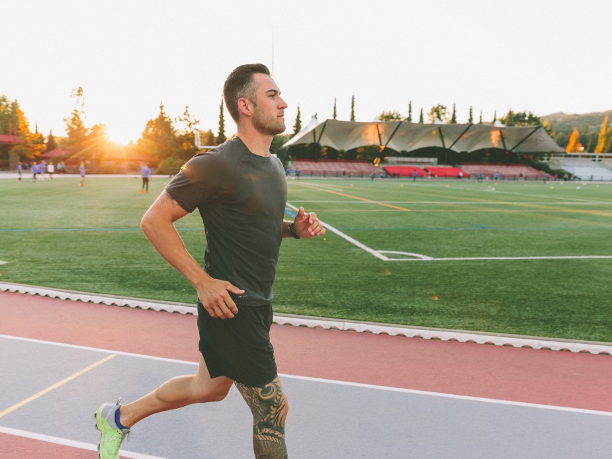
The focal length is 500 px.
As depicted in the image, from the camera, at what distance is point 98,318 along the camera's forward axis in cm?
606

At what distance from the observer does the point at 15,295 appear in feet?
22.9

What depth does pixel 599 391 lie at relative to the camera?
4.33 metres

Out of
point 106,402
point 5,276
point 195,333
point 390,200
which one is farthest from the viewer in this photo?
point 390,200

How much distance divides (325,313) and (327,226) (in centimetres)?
975

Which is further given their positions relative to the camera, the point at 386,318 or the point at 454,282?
the point at 454,282

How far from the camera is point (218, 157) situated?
234 centimetres

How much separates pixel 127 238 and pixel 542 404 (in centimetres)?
1066

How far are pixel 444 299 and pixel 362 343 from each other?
2418 mm

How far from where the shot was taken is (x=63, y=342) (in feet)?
17.2

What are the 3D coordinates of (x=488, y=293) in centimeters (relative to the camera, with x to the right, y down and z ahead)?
(282, 98, 772)

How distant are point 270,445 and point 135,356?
9.28 feet

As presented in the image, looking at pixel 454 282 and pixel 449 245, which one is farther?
pixel 449 245

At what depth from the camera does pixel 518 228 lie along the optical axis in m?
16.3

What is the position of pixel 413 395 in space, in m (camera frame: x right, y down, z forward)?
(0.89, 1.38, 4.16)

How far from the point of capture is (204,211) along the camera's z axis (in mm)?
2473

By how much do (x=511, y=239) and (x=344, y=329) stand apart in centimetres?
951

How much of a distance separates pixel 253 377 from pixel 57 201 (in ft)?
78.0

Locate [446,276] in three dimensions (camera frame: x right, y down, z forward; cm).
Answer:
(251, 83, 890)

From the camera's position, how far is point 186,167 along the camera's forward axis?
92.1 inches

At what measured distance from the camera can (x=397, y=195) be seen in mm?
32861

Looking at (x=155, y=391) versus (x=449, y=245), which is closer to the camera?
(x=155, y=391)

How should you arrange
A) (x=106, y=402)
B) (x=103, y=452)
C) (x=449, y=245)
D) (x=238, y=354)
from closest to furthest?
(x=238, y=354), (x=103, y=452), (x=106, y=402), (x=449, y=245)
